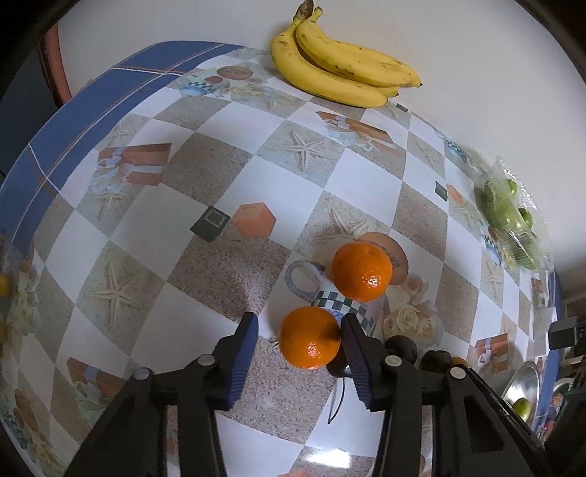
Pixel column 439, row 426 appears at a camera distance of 0.046 meters.
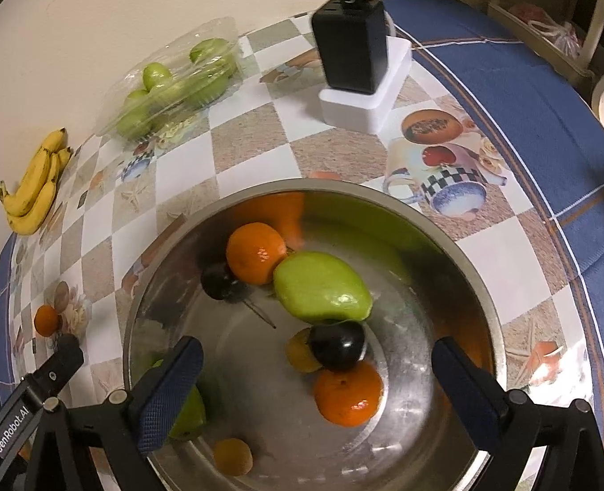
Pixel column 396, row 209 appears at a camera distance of 0.137 meters.
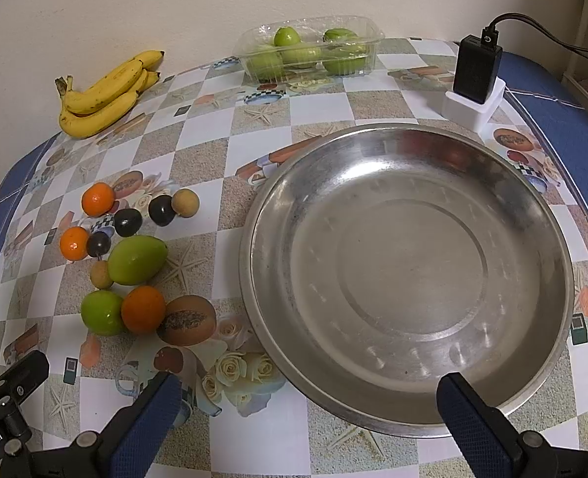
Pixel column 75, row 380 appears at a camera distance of 0.195 meters.
